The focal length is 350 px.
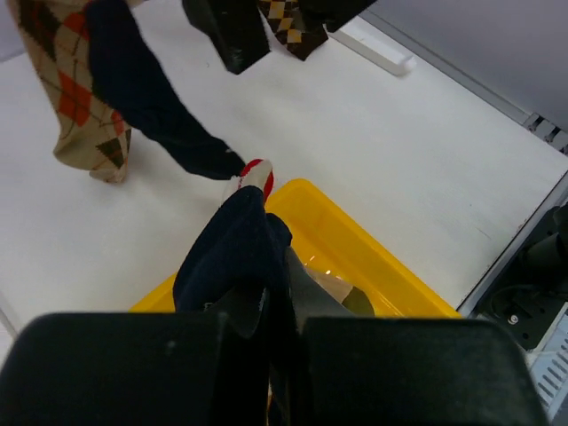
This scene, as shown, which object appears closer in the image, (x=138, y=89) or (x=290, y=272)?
(x=290, y=272)

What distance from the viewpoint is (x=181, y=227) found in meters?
0.420

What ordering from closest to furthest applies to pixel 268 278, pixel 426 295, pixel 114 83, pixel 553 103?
pixel 268 278 → pixel 114 83 → pixel 426 295 → pixel 553 103

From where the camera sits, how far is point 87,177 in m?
0.444

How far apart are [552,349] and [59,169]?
62.6 centimetres

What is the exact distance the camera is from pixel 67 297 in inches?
14.72

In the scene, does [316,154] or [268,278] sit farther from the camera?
[316,154]

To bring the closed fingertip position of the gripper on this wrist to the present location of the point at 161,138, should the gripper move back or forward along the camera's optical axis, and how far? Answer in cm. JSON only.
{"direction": "forward", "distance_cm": 15.3}

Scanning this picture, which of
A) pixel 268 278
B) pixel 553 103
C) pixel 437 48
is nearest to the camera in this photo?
pixel 268 278

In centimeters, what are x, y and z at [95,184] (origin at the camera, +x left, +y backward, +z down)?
(24.1, -44.0, -3.9)

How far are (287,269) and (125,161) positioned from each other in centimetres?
34.6

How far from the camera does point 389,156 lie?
489mm

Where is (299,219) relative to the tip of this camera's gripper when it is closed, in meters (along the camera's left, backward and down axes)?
(-0.021, -0.273, -0.013)

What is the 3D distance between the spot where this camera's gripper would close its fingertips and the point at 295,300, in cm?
6.1

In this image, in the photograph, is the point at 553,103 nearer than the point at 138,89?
No

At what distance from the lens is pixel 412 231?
17.27 inches

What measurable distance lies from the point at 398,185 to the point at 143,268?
0.337m

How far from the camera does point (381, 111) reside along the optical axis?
20.80 inches

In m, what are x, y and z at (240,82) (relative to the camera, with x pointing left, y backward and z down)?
(0.069, -0.538, -0.206)

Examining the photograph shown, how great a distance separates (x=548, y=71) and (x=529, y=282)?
376 millimetres

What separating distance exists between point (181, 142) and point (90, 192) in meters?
0.201

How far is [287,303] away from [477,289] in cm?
39.5

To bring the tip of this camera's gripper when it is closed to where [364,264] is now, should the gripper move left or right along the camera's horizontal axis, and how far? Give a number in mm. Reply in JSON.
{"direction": "right", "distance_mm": 91}

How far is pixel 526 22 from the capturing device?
54.3 centimetres

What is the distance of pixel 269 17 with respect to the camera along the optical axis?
0.545 meters

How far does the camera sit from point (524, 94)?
584mm

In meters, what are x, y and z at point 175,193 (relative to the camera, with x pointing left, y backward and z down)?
(0.139, -0.442, -0.028)
